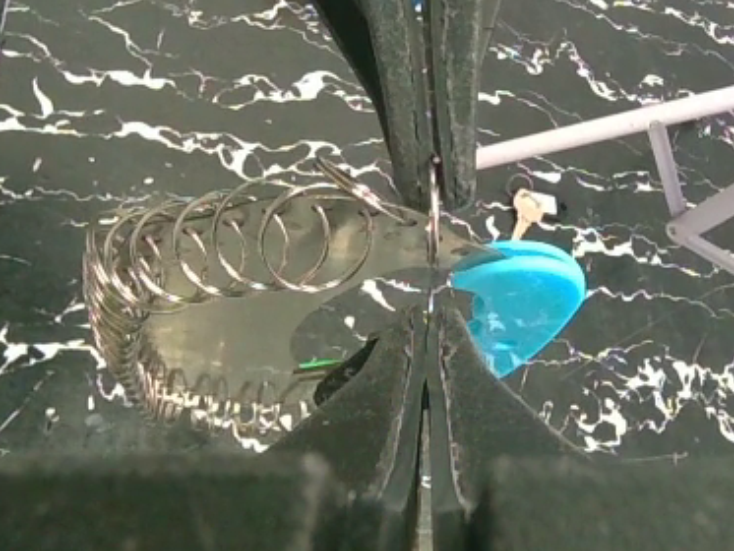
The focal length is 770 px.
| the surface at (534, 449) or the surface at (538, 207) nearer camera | the surface at (534, 449) |
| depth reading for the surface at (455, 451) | 80 mm |
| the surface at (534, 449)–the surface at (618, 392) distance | 464 mm |
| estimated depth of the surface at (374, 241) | 158 mm |
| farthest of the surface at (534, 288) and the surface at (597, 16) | the surface at (597, 16) |
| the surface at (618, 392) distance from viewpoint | 514 mm |
